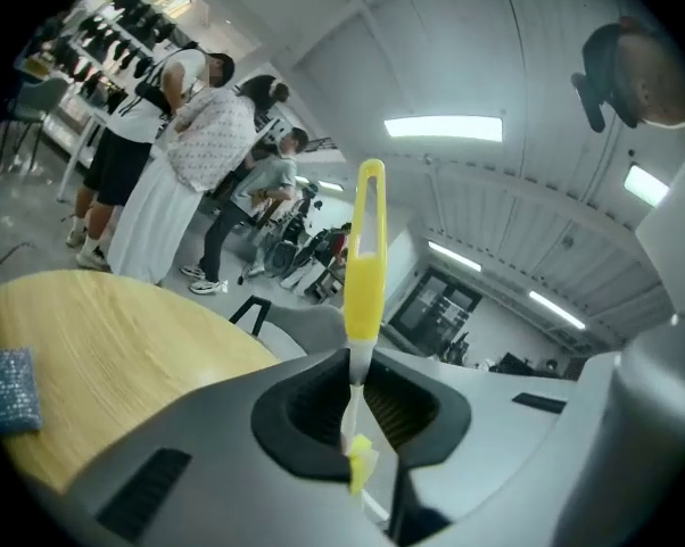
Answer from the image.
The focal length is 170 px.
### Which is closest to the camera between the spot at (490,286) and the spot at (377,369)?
Should be the spot at (377,369).

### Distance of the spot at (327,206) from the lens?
The camera is 4.79 metres from the spot at (327,206).

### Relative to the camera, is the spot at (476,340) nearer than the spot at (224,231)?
No

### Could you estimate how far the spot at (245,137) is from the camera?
Depth: 0.65 metres.

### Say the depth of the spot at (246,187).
Estimated at 1.27 metres.

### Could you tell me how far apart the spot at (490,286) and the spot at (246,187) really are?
Approximately 4.88 metres.

